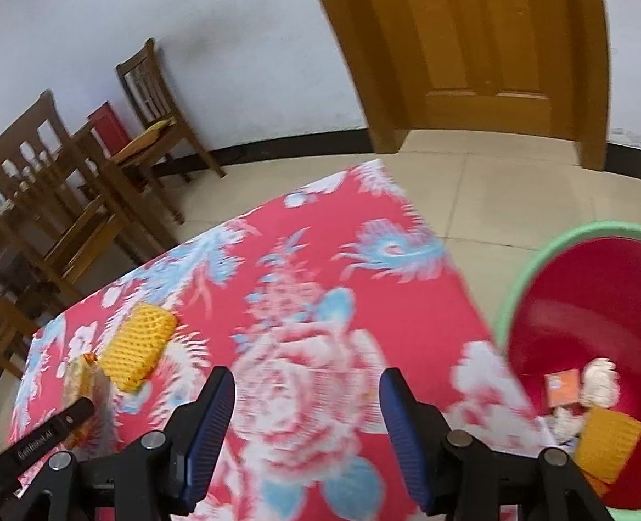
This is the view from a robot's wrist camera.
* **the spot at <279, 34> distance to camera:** 118cm
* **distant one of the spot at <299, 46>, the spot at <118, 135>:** The spot at <118, 135>
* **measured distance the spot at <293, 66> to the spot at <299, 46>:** 10cm
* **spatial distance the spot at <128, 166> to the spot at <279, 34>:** 93cm
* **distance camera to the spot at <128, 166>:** 141cm
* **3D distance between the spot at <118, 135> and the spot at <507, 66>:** 227cm
